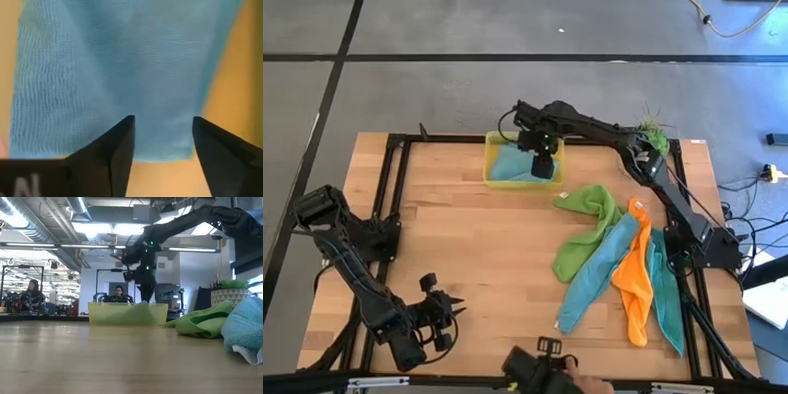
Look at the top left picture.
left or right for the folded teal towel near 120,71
My answer: left.
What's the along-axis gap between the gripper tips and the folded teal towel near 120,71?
That'd be 45 mm.
